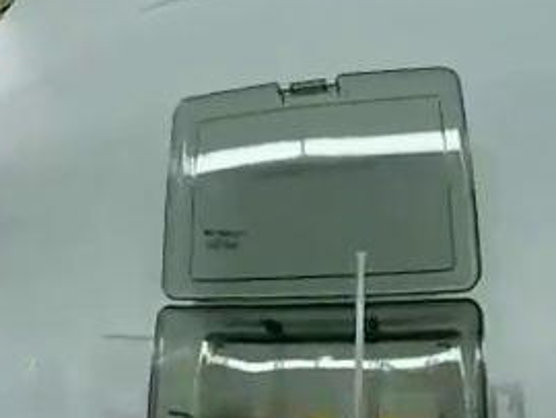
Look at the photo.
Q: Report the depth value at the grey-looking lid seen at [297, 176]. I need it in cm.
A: 23.0 centimetres
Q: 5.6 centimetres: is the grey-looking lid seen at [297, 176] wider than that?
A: yes
